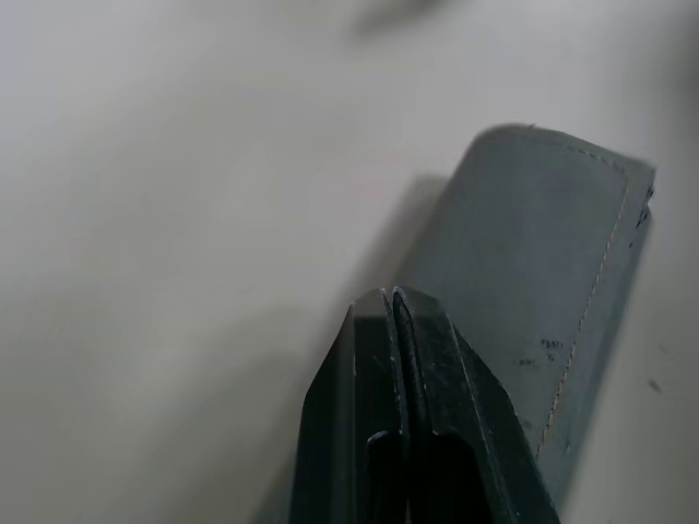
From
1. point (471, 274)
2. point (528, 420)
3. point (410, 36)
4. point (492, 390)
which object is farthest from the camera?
point (410, 36)

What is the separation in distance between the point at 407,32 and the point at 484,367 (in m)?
0.163

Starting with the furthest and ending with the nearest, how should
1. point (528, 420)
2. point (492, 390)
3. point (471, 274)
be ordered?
point (471, 274) → point (528, 420) → point (492, 390)

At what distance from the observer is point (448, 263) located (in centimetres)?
11.3

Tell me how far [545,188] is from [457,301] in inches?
1.71

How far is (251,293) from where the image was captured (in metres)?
0.128

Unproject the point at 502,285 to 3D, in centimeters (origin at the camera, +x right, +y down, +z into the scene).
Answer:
(3.8, 0.5, 10.6)

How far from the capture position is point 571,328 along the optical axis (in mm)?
100

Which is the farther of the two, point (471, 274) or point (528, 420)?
point (471, 274)

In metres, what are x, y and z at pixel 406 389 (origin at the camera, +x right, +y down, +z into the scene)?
(0.009, 0.019, 0.064)

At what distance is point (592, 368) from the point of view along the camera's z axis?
0.320ft

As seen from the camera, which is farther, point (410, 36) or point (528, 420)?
point (410, 36)

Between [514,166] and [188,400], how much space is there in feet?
0.363

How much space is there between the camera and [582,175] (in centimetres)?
12.1

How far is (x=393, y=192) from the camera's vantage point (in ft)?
0.488

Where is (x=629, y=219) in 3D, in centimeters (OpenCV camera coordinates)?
(7.6, -1.2, 11.6)

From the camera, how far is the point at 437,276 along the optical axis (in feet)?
0.365

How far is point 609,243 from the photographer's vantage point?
11.2cm

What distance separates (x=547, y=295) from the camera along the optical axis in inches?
4.07

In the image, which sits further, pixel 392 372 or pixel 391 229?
pixel 391 229

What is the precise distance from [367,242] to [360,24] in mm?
104

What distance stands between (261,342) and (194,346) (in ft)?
0.060

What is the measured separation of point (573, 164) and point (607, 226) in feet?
0.069
